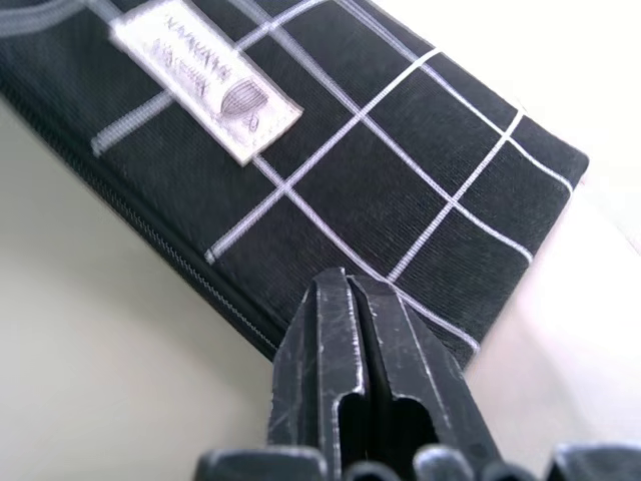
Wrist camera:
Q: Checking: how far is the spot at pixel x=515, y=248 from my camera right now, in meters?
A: 0.125 m
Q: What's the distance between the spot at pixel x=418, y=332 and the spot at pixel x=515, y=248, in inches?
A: 2.9 in
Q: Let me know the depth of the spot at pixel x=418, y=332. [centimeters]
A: 6.8 cm
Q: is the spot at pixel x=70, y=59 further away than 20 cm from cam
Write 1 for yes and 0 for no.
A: 0
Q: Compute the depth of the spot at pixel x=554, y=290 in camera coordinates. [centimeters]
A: 13.5 cm
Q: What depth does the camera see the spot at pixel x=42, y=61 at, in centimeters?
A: 10.5 cm
